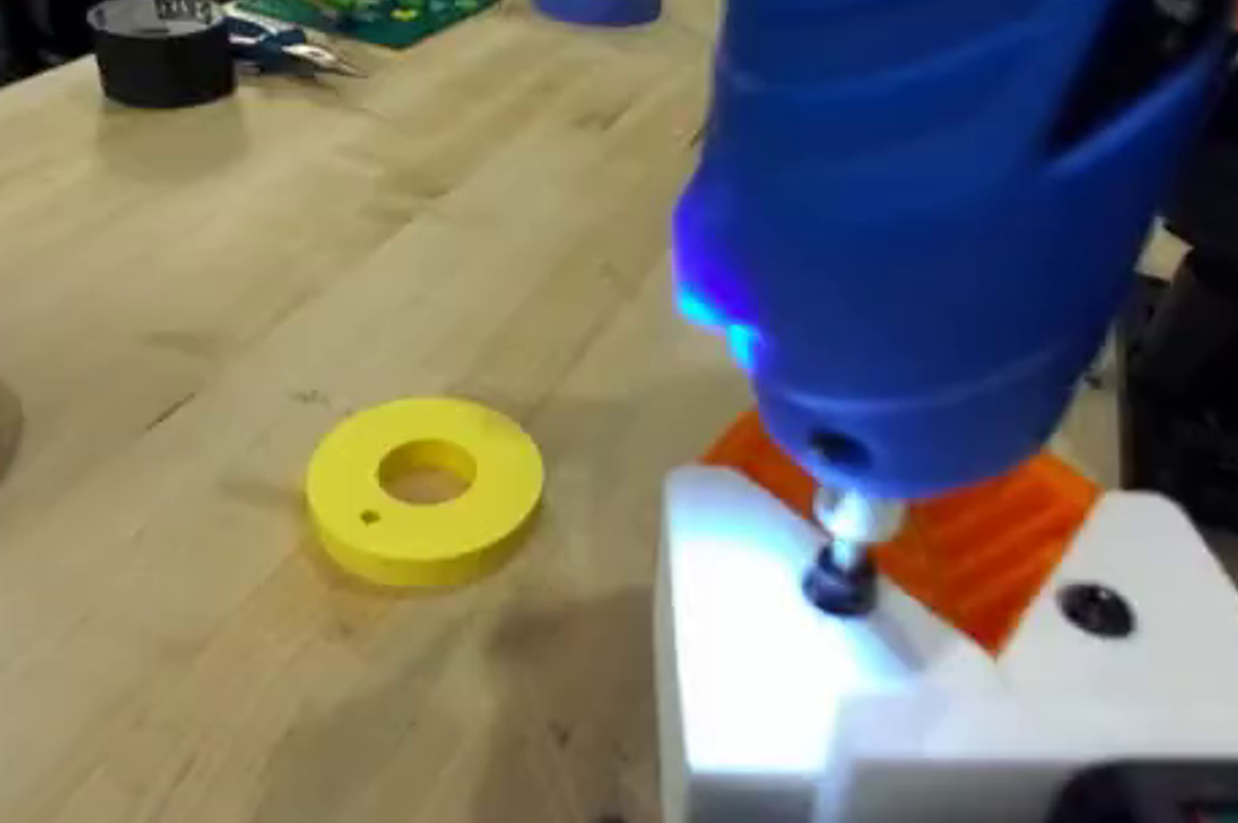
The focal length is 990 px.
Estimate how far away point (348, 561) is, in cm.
34.9
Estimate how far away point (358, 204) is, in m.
0.568
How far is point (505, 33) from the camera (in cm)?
81.6
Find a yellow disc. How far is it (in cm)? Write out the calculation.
Location: (402, 542)
Edges: (307, 492), (540, 492)
Size in pixels = 540 - 307 = 233 px
Physical size ~ 8.5 cm
Distance = focal length * physical size / size in pixels = 990 * 8.5 / 233 = 36.1 cm
